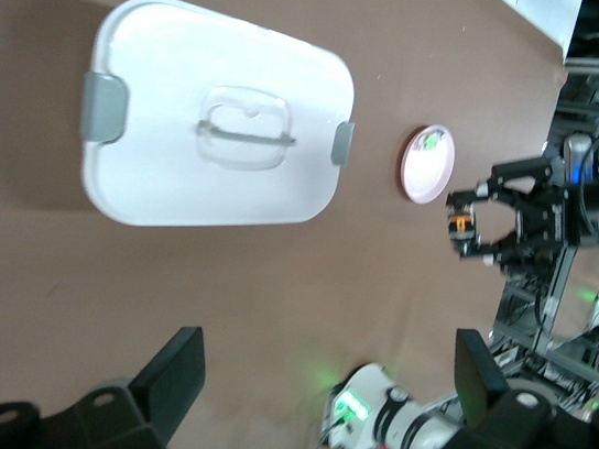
Question: From the camera's perspective, if the gripper moves sideways to knock the switch aside, is the gripper side farthest from the switch its left or right?
Answer: left

Question: Which side of the image is free of the switch, right or left?
Answer: left

